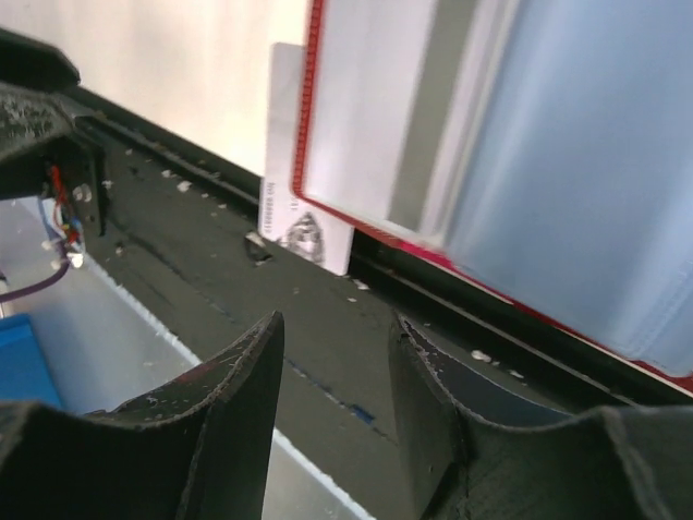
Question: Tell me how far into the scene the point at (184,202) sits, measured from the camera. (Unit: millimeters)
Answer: Estimated at 246 mm.

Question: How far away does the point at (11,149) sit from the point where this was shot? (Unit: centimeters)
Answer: Around 14.3 cm.

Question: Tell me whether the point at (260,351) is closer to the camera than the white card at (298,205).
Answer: yes

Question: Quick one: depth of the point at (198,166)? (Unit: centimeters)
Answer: Looks like 23.5 cm.

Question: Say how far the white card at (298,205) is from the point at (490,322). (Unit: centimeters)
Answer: About 9.3 cm, straight-line.

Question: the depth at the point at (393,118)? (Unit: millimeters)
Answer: 139 mm or so.

